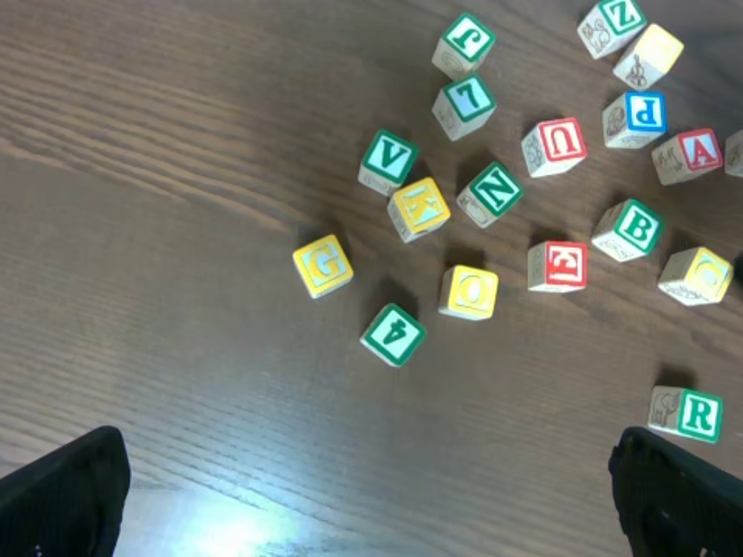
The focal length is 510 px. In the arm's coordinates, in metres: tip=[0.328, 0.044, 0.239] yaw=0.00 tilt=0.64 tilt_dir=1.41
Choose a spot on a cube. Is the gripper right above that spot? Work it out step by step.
Cube: pixel (649, 59)
Spot straight below the gripper: (320, 393)
Error right in the image ≈ 0.233 m
Error up in the image ≈ 0.240 m
Image right, in the arm's axes = (cos(yaw), sin(yaw)) = (cos(0.00), sin(0.00)) = (1.000, 0.000)
Image up, in the arm's axes = (-sin(yaw), cos(yaw)) = (0.000, 1.000)
Move = error right × image right + error up × image up = 0.233 × (1.000, 0.000) + 0.240 × (0.000, 1.000) = (0.233, 0.240) m
New position = tip + move = (0.328, 0.044) + (0.233, 0.240) = (0.561, 0.284) m
Distance to move = √(0.233² + 0.240²) = 0.334 m
Lined up (within 0.02 m)? 0.334 ≥ 0.02, so no
